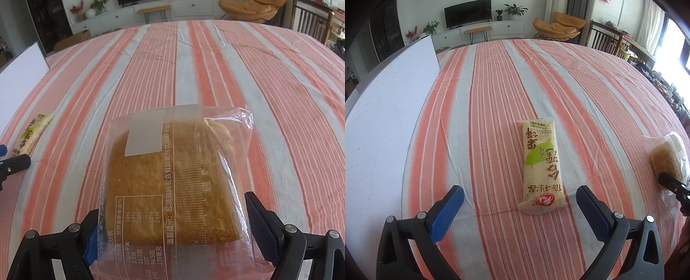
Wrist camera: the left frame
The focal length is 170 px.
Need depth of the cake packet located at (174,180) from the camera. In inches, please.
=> Around 3.1 in.
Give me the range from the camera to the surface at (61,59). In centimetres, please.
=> Roughly 39.6 cm.
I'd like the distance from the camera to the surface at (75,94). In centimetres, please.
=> Depth: 23.6 cm.
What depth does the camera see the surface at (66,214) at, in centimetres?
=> That's 11.9 cm.
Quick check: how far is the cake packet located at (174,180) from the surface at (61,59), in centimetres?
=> That's roughly 53.8 cm.
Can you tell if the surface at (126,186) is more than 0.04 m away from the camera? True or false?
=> True.
